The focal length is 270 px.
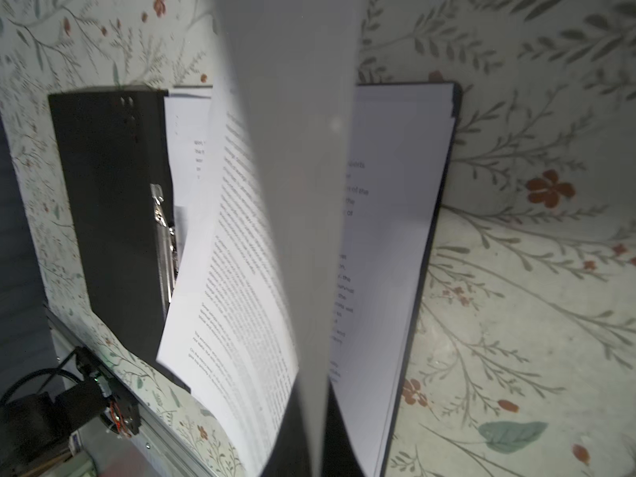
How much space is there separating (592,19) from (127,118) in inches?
12.60

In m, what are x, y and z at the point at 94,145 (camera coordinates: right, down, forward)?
(-0.251, -0.098, 0.296)

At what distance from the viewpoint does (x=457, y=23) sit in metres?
0.11

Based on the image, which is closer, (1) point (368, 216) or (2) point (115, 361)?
(1) point (368, 216)

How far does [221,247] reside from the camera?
0.720ft

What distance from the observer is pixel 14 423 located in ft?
1.21

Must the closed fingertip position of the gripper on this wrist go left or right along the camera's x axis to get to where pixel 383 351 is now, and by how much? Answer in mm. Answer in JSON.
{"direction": "right", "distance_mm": 43}

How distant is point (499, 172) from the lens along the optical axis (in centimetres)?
11.8

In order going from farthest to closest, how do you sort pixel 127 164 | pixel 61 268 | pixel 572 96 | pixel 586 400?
pixel 61 268 → pixel 127 164 → pixel 586 400 → pixel 572 96

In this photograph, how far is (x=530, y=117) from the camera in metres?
0.11

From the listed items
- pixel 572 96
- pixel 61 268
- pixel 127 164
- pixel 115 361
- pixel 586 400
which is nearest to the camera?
pixel 572 96

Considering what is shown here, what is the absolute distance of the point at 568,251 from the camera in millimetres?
113

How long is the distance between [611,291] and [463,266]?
0.05 m

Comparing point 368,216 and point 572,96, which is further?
point 368,216

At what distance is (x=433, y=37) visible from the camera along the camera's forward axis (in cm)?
11.9

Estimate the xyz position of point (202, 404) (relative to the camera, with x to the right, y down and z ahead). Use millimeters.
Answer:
(-130, 173, 302)

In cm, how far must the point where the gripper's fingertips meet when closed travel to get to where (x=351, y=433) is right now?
13.6

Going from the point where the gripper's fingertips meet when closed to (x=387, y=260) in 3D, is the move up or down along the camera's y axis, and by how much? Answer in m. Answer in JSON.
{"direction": "up", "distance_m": 0.037}

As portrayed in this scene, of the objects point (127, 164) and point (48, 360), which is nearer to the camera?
point (127, 164)

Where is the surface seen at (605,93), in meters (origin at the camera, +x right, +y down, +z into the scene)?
(0.104, -0.049, 0.097)

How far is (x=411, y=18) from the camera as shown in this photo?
0.397ft

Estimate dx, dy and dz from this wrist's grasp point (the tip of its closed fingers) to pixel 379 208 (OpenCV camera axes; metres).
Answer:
(0.036, -0.064, 0.051)

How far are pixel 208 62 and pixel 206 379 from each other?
26.7cm

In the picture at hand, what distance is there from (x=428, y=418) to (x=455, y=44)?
0.19 m

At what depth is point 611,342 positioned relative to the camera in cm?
11.3

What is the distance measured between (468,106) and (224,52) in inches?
6.15

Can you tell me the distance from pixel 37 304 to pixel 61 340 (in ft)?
0.33
